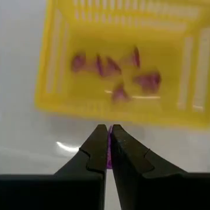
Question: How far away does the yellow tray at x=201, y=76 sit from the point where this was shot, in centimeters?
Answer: 18.4

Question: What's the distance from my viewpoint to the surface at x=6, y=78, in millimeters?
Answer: 211

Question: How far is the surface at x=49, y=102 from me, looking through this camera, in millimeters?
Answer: 170

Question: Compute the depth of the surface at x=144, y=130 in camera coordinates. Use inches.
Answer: 8.7

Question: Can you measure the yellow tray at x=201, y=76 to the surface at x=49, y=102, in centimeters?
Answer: 14.3

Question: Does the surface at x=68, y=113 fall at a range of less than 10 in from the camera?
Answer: Yep.

